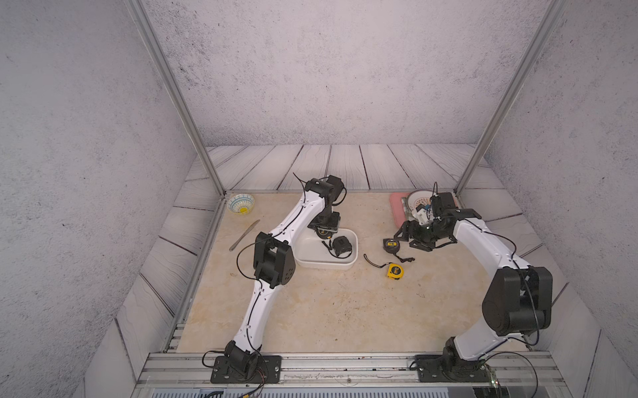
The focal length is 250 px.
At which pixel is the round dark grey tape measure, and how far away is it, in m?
(391, 246), 0.993 m
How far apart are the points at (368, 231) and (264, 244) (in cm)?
59.2
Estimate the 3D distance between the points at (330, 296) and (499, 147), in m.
0.876
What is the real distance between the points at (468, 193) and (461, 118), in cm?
39.9
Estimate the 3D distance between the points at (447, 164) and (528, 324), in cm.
84.2
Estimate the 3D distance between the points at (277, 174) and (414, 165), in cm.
64.7
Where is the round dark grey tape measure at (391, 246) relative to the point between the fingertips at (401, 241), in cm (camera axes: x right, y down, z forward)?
-0.4, 3.3, 11.0
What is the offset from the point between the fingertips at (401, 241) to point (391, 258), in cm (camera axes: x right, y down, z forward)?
-0.6, 8.0, 11.0
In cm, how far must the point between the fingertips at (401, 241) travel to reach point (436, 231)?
16.7
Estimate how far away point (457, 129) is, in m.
1.030
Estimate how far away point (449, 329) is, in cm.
82.4
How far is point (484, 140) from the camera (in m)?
1.037
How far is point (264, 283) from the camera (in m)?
0.631
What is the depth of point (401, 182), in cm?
124.5
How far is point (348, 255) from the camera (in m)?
0.997
